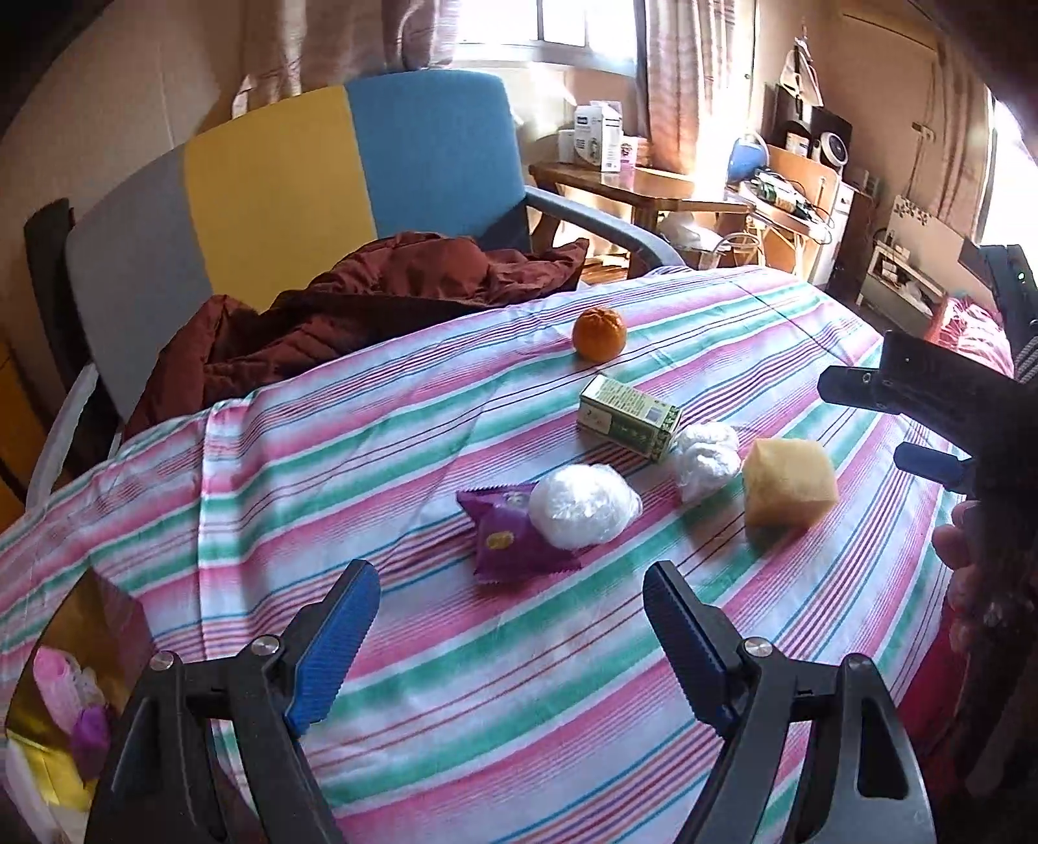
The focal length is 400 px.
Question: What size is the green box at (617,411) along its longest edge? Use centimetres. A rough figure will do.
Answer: About 7cm.

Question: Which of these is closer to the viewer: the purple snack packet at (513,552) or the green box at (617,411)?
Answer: The purple snack packet.

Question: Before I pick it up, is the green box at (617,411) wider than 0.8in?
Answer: Yes.

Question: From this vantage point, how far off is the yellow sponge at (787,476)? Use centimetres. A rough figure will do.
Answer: About 22cm.

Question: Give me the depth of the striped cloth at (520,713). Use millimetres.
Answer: About 167mm.

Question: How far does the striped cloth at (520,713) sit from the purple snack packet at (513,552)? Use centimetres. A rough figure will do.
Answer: About 9cm.

